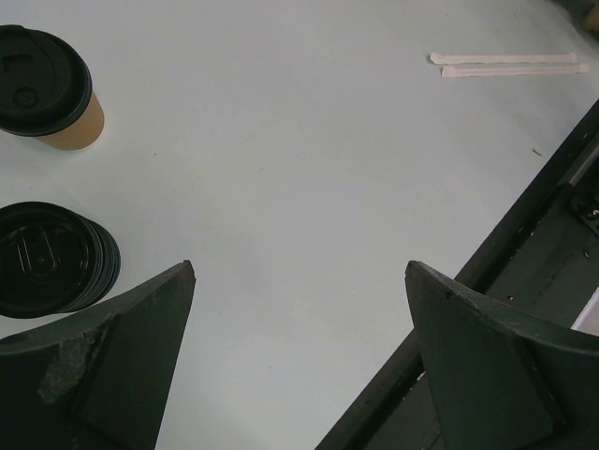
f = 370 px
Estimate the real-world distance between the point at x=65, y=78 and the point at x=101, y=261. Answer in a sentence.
The point at x=65, y=78 and the point at x=101, y=261 are 15.0 centimetres apart.
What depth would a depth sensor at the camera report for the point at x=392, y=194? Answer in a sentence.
The point at x=392, y=194 is at a depth of 44.6 centimetres.
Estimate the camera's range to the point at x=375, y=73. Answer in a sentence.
The point at x=375, y=73 has a depth from the camera of 46.1 centimetres.
